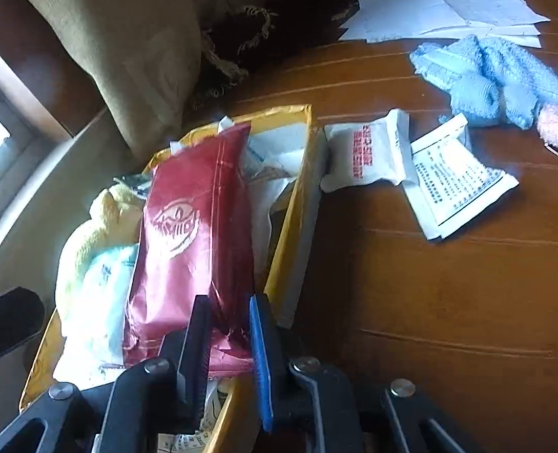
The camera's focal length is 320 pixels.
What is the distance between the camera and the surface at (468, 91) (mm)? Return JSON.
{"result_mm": 188}

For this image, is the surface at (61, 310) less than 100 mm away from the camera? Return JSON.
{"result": false}

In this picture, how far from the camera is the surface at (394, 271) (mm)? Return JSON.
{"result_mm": 174}

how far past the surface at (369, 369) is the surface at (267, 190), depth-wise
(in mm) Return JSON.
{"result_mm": 36}

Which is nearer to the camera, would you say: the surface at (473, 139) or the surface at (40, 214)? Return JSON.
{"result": "surface at (473, 139)"}

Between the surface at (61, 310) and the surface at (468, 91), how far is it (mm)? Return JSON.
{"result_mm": 343}

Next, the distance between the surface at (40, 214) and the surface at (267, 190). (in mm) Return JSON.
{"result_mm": 281}

